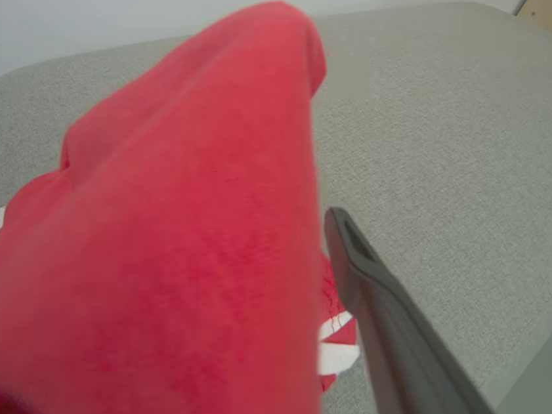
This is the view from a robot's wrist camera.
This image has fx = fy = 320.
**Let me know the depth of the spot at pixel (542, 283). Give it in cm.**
About 30.0 cm

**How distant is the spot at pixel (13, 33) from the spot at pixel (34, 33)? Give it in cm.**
About 3.0 cm

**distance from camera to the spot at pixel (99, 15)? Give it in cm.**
About 53.7 cm

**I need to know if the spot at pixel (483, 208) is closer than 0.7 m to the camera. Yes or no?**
Yes

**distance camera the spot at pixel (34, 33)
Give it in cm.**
About 50.1 cm

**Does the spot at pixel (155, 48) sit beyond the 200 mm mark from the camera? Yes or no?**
Yes

